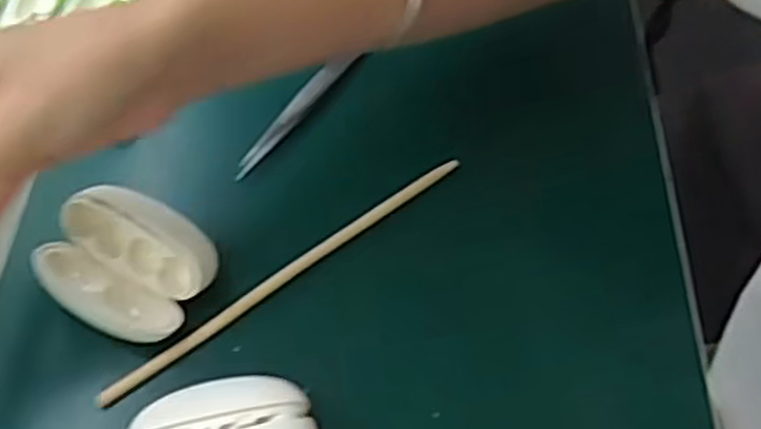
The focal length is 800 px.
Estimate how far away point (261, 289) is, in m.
0.34
